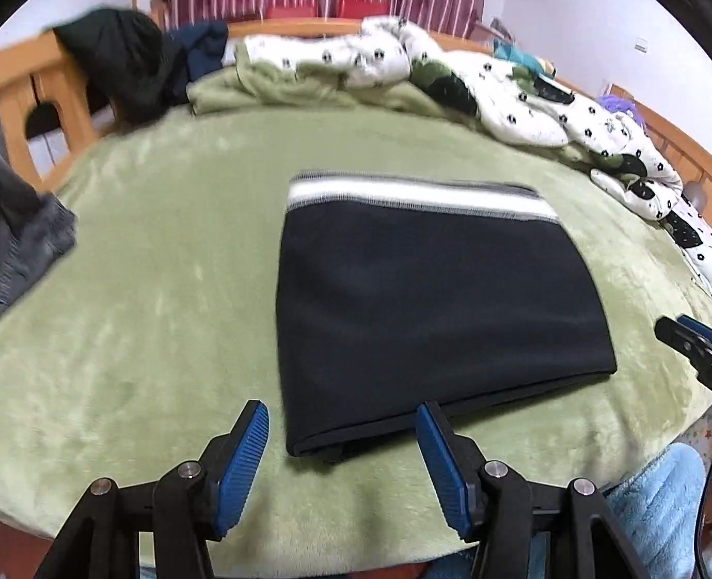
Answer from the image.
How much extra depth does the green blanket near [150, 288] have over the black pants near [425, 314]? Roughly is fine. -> ~4 centimetres
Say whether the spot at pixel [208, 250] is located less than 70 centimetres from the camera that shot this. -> Yes
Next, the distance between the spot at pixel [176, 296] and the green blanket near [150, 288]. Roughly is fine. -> ~4 centimetres
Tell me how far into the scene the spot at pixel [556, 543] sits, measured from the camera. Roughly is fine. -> ~5 centimetres
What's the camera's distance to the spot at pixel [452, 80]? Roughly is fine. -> ~67 centimetres
